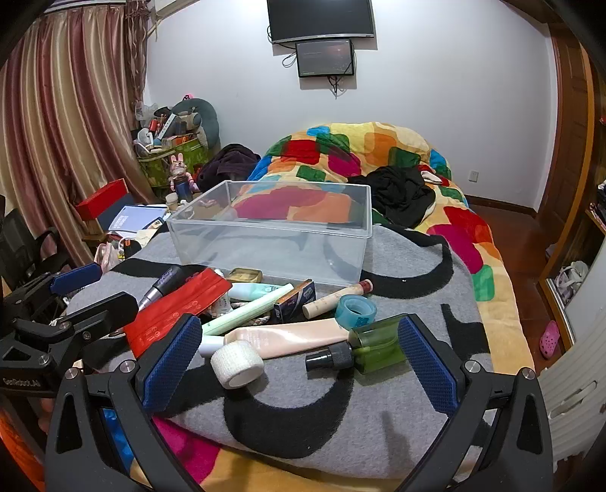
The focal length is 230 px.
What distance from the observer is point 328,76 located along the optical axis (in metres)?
1.34

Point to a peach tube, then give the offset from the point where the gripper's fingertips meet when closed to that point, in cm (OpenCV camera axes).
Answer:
[287, 335], offset (-1.0, 3.8, 7.0)

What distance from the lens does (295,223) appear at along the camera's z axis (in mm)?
403

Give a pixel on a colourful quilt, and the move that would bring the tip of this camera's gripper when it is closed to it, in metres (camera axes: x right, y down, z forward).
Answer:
(378, 151), offset (0.325, -0.437, 0.714)

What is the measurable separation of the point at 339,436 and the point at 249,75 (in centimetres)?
204.0

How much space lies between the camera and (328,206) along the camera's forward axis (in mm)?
374

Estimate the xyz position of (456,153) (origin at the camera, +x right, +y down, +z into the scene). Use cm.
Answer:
(126.9, -78.1, 143.9)

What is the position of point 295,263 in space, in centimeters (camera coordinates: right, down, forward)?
(-0.3, 1.4, 26.6)

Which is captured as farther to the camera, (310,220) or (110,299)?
(310,220)

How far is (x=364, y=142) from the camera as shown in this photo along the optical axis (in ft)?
2.79

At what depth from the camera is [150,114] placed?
1555 mm

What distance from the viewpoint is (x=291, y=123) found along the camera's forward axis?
1647mm

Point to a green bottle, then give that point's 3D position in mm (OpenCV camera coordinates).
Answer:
(375,343), at (59, 70, 162)

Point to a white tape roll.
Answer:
(236, 363)

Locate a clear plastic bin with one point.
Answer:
(272, 235)

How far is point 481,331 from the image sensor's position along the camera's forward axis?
0.608ft

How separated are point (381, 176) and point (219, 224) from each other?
0.66 m

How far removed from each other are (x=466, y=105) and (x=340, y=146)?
1.32 metres

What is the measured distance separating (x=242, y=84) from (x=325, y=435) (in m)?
2.05

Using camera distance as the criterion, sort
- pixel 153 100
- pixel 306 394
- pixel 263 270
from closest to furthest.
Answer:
pixel 306 394, pixel 263 270, pixel 153 100

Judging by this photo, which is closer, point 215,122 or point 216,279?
point 216,279

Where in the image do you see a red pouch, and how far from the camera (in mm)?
(170,314), 198 mm

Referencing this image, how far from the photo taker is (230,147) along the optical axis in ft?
3.69
